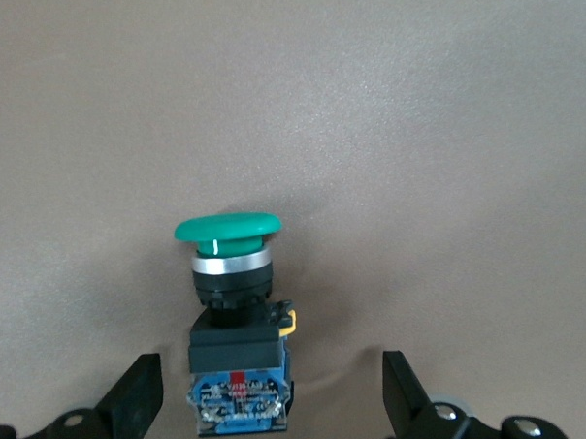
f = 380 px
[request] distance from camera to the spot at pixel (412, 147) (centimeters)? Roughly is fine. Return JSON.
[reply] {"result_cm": 15}
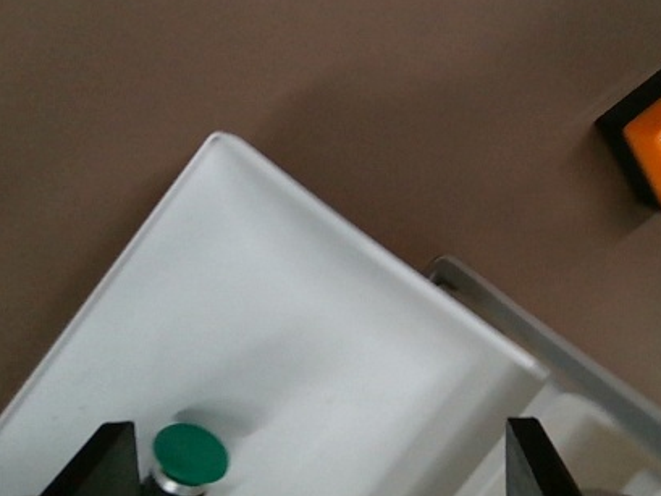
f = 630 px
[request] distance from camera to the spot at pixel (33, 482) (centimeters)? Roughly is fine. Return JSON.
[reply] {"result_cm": 32}
